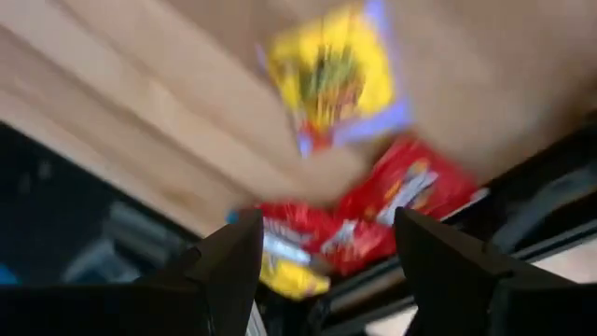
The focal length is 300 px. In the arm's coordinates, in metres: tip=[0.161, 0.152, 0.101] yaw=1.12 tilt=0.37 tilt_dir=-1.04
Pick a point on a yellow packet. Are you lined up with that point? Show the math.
Yellow packet: pixel (332, 79)
Where the gripper would land: (356, 97)
Offset right in the picture ≈ -0.016 m
Offset up in the picture ≈ 0.011 m
Picture right, in the arm's axes = (cos(yaw), sin(yaw)) = (cos(1.12), sin(1.12)) = (0.436, 0.900)
Picture up, in the arm's axes = (-sin(yaw), cos(yaw)) = (-0.900, 0.436)
Move = offset right × picture right + offset up × picture up = -0.016 × (0.436, 0.900) + 0.011 × (-0.900, 0.436) = (-0.017, -0.010) m
New position = tip + move = (0.161, 0.152) + (-0.017, -0.010) = (0.144, 0.142) m
Distance to move = √((-0.017)² + (-0.010)²) = 0.01972 m
Lined up (within 0.02 m)? 0.01972 < 0.02, so yes
